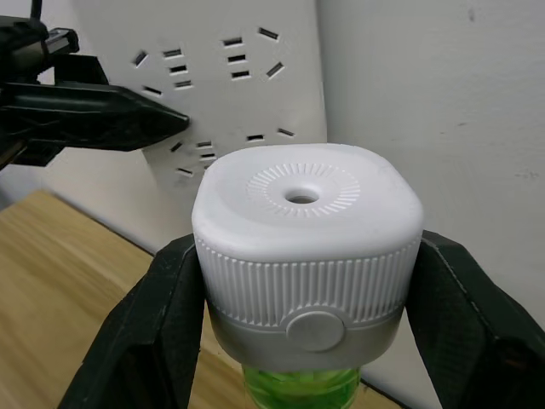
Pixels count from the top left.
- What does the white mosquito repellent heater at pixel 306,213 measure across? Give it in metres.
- 0.050m
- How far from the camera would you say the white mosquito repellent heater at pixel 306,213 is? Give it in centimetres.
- 7.7cm
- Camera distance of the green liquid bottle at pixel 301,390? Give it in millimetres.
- 90mm
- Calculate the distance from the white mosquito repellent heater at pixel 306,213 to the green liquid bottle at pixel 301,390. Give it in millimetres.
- 50mm
